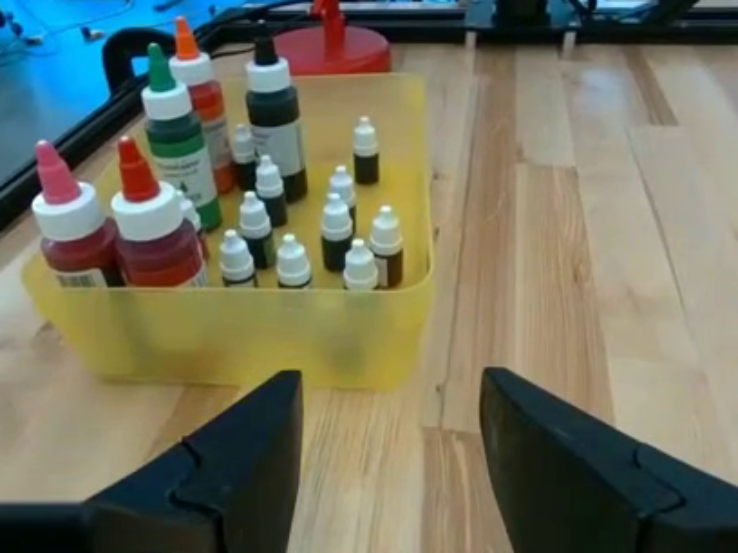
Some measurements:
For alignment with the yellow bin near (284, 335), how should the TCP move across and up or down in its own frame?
Move 3.6 centimetres to the left and 4.7 centimetres down.
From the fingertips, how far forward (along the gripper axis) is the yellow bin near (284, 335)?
13.7 centimetres forward.
